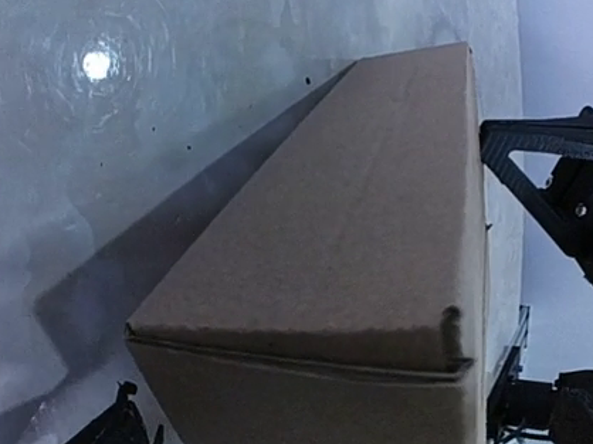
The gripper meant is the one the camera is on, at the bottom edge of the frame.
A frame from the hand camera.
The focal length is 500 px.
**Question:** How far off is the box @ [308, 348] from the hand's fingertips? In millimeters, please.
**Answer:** about 36 millimeters

